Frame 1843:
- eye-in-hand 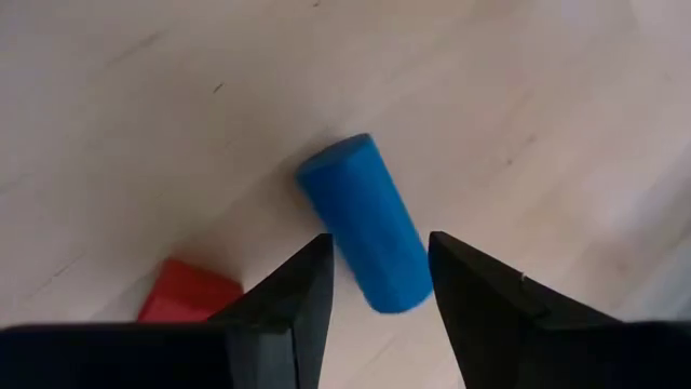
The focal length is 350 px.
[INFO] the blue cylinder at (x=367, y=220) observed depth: 0.120 m
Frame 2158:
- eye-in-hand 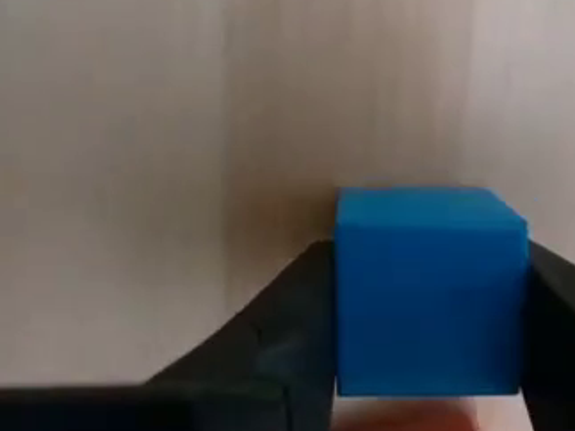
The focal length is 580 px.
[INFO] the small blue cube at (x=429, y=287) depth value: 0.091 m
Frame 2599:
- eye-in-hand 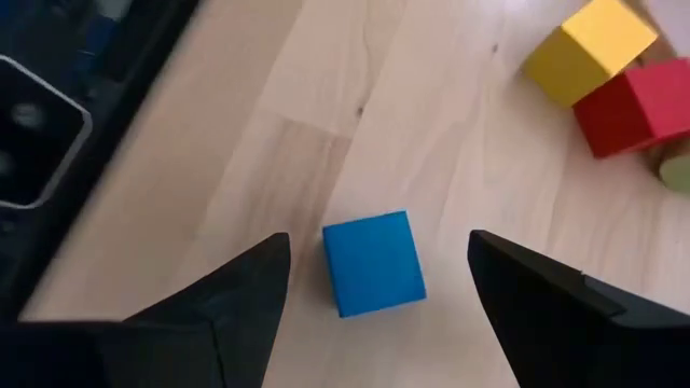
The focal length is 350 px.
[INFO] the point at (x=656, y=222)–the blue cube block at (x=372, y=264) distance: 0.135 m
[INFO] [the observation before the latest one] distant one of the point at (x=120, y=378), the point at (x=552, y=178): the point at (x=120, y=378)
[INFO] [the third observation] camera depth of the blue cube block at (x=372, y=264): 0.111 m
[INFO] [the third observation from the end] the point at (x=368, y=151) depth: 0.118 m
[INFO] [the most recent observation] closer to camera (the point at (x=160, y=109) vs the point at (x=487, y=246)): the point at (x=487, y=246)
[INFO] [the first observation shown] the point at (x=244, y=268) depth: 0.136 m
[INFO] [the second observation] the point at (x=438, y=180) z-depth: 0.116 m
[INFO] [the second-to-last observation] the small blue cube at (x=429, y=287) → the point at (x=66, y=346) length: 0.084 m
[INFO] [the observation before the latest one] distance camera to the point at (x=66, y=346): 0.134 m
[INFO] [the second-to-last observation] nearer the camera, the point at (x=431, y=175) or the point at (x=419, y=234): the point at (x=419, y=234)
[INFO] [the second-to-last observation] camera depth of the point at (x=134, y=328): 0.132 m
